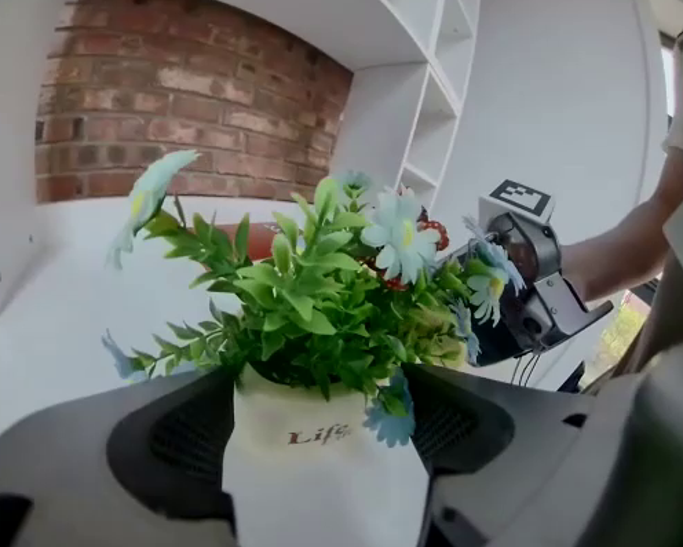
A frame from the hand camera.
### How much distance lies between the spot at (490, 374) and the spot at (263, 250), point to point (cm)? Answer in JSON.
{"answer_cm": 41.2}

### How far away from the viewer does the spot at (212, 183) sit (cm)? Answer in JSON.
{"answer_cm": 43.4}

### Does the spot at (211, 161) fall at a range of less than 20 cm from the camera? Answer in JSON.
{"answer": false}

